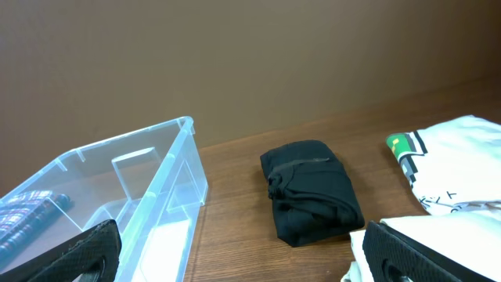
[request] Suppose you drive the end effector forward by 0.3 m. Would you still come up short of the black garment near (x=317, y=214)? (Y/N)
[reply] N.
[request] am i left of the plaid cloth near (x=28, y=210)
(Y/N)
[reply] N.
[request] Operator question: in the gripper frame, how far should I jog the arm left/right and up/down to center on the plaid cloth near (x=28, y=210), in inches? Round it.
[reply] In the gripper frame, pointing the fingers straight at the plaid cloth near (x=28, y=210) calls for a shift of 13 in to the left and 7 in down.
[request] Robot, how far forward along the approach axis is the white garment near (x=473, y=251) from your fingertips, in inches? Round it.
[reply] About 3 in, forward only.
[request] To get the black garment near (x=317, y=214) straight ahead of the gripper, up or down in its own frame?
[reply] In the end effector's frame, pointing straight at the black garment near (x=317, y=214) requires the gripper to move down.
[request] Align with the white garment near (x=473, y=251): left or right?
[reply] I'm going with right.
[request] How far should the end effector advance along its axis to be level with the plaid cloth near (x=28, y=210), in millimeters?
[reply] The plaid cloth near (x=28, y=210): 220 mm.
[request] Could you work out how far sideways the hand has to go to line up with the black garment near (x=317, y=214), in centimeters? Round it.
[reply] For the black garment near (x=317, y=214): 8 cm to the right.
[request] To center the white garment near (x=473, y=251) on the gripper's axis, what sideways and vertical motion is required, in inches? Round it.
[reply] In gripper coordinates, pointing the fingers straight at the white garment near (x=473, y=251) calls for a shift of 7 in to the right and 4 in down.
